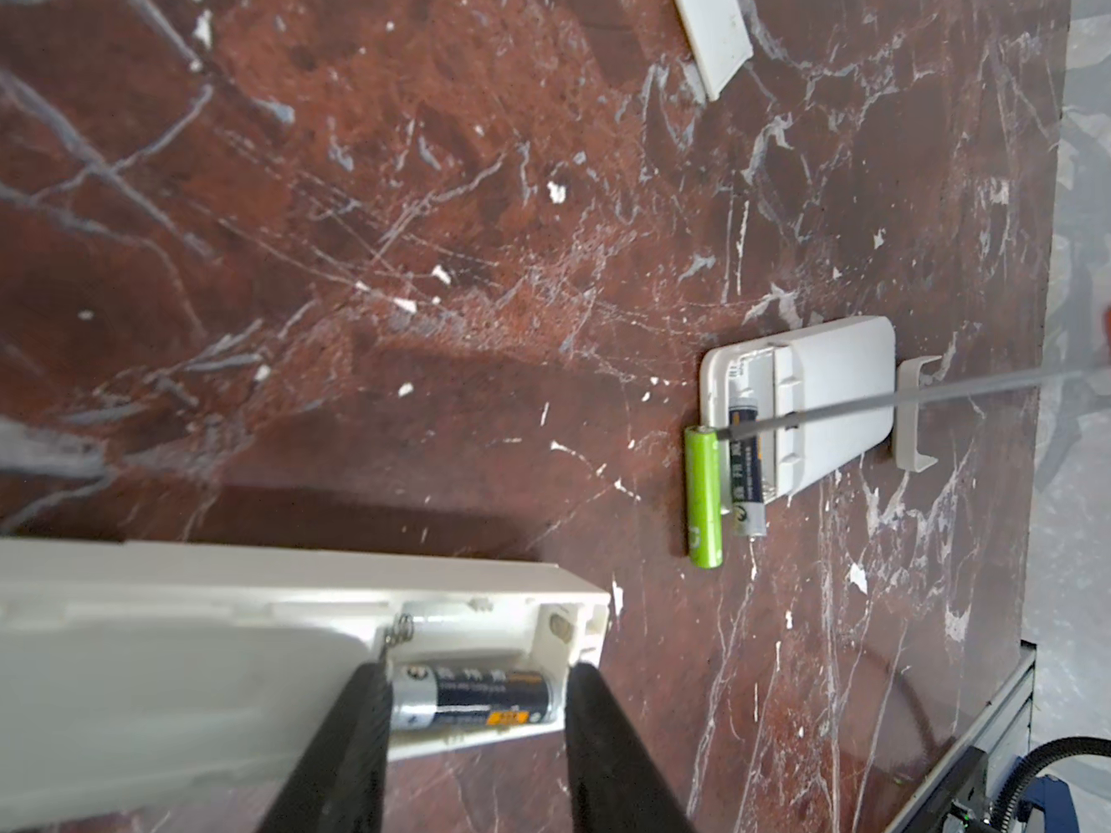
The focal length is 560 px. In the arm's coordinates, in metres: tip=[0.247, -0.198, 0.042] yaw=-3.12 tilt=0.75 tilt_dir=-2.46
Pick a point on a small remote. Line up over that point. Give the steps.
Small remote: pixel (822, 398)
Going straight down, the gripper lands at: (447, 683)
Error right in the picture ~ 0.171 m
Error up in the picture ~ 0.039 m
Picture right, in the arm's axes = (cos(yaw), sin(yaw)) = (cos(-3.12), sin(-3.12)) = (-1.000, -0.022)
Picture up, in the arm's axes = (-sin(yaw), cos(yaw)) = (0.022, -1.000)
Move = error right * picture right + error up * picture up = 0.171 * (-1.000, -0.022) + 0.039 * (0.022, -1.000) = (-0.170, -0.043) m
Goal = tip + move = (0.247, -0.198) + (-0.170, -0.043) = (0.077, -0.241) m
Length of the move = sqrt((-0.170)**2 + (-0.043)**2) = 0.175 m
Lined up to begin with (within 0.02 m)? 0.175 >= 0.02, so no
